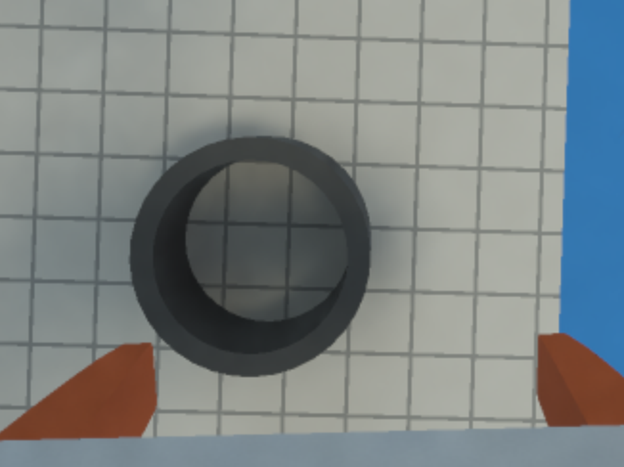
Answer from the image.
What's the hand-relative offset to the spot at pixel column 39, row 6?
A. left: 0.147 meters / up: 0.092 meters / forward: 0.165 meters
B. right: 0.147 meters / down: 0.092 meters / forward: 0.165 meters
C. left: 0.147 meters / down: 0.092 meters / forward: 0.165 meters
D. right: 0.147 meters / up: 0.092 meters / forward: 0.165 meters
A
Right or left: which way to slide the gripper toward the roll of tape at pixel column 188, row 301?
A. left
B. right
A
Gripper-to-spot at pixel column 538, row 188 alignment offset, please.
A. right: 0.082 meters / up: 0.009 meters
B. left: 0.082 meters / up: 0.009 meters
A
